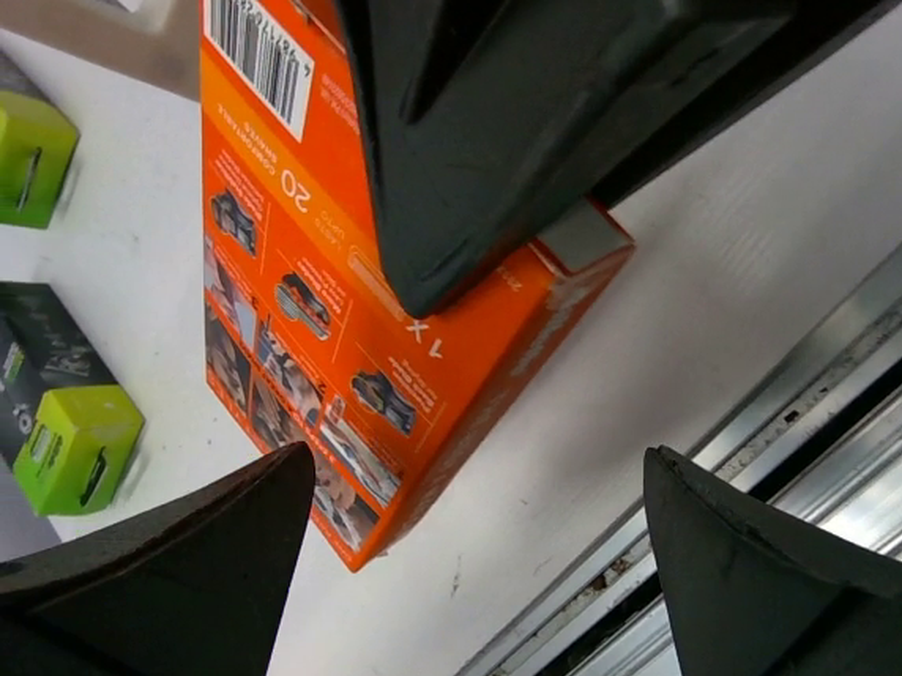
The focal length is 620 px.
the depth move for the orange box at (317,358) to reach the black-and-lime box at (71,424), relative to the camera, is farther
Since the orange box at (317,358) won't move, the black-and-lime box at (71,424) must go to the right in the image to meet it.
